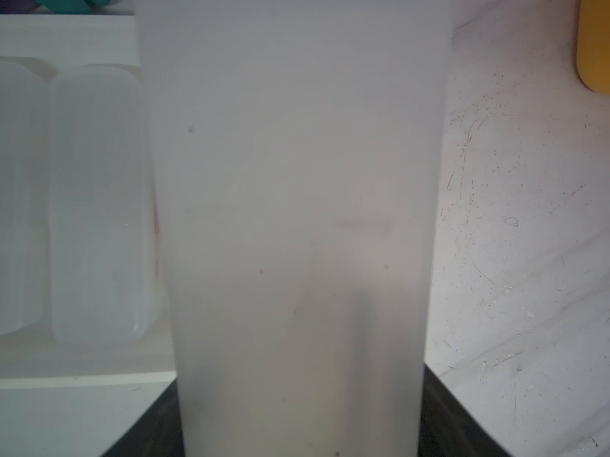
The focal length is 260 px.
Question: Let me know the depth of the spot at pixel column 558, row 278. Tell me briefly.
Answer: Looks like 11.2 inches.

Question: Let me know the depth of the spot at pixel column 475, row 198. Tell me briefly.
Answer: Looks like 11.0 inches.

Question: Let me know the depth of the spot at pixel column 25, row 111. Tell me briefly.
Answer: Looks like 8.2 inches.

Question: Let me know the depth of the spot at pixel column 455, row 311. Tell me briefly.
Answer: Looks like 10.9 inches.

